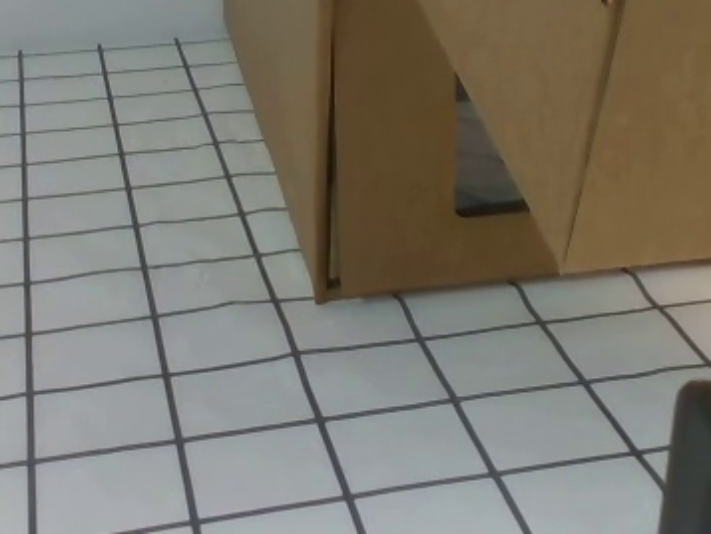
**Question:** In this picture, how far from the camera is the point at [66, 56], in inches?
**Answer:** 26.3 inches

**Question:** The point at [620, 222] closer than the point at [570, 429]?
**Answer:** yes

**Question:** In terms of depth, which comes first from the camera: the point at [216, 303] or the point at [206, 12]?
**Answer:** the point at [216, 303]

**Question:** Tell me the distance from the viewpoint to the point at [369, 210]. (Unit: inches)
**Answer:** 17.0 inches

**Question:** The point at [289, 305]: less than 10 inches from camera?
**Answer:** no

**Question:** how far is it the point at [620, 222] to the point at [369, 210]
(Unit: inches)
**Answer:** 7.1 inches

